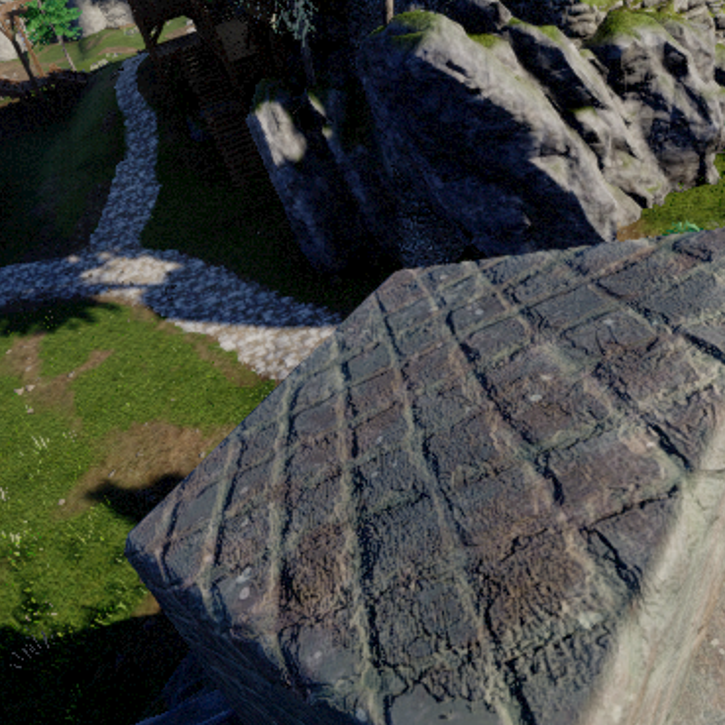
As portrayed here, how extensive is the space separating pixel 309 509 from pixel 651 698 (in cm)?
68

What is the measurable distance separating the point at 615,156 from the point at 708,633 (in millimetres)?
16284

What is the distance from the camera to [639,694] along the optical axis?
3.13ft

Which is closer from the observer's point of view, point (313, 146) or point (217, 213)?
point (313, 146)

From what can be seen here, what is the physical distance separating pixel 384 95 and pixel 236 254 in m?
11.2

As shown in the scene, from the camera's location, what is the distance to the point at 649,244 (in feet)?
5.43

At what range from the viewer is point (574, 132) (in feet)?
50.7

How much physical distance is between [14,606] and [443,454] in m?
16.7

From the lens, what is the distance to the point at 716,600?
1879 millimetres

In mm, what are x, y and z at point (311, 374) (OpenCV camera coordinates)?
(-171, 26, 2024)

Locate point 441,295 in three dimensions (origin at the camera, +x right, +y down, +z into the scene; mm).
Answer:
(240, -224, 2022)

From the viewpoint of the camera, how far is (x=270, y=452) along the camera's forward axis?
1749mm

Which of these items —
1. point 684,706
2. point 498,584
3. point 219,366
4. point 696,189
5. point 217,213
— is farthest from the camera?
point 217,213

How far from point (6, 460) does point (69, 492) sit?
10.2 ft

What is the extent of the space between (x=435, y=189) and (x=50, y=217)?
22.4m

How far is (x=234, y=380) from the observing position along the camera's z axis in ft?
62.9

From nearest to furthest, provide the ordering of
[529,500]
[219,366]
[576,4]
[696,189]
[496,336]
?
[529,500]
[496,336]
[576,4]
[696,189]
[219,366]

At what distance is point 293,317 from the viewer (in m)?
20.8

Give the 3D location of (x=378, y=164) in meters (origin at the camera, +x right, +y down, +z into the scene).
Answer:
(0.48, -6.60, 20.12)

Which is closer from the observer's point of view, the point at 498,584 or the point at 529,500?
the point at 498,584

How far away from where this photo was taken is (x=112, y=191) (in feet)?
96.7

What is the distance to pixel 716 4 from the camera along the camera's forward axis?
16.6 m

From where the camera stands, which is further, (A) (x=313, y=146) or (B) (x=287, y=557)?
(A) (x=313, y=146)
